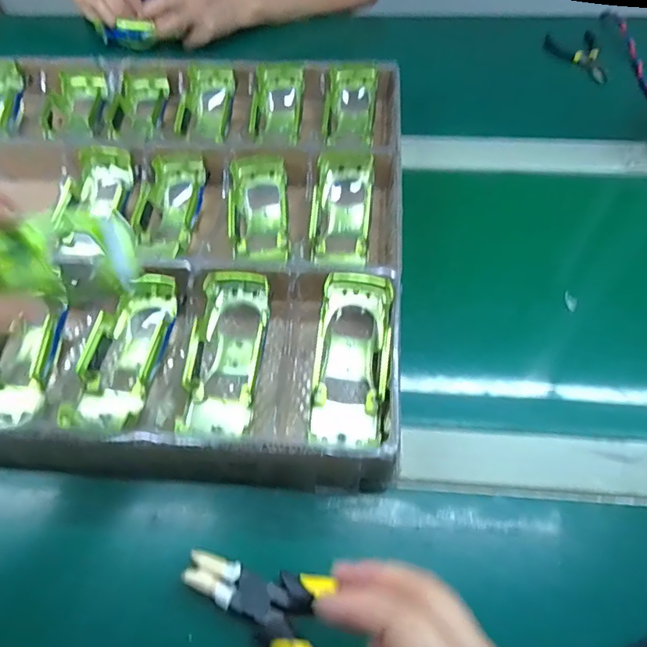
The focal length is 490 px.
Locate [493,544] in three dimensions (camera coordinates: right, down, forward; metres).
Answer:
(0.113, 0.147, 0.328)

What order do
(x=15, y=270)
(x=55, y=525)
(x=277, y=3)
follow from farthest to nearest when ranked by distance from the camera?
(x=277, y=3) → (x=55, y=525) → (x=15, y=270)

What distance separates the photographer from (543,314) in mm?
746

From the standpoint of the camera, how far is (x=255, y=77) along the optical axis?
1.771 ft

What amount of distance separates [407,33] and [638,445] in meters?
0.591

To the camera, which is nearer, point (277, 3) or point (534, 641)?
point (534, 641)

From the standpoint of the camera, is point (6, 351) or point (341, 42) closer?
point (6, 351)

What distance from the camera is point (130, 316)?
1.334 feet

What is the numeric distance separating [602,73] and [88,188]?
598 mm

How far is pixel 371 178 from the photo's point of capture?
0.457 m

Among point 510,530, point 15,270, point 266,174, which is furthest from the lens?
point 266,174

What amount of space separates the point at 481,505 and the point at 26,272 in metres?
0.323

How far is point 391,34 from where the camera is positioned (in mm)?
677

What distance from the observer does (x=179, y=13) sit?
628 millimetres

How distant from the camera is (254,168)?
483 millimetres

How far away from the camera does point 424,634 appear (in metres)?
0.197

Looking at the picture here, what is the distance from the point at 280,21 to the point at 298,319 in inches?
20.42

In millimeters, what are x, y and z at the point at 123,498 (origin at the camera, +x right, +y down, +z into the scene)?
(-177, 154, 436)

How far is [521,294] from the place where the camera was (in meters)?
0.777

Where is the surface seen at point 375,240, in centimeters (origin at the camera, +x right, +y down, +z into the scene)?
(4.9, -7.8, 46.3)

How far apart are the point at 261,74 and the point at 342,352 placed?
0.347 meters

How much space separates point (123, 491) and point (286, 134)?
0.400m
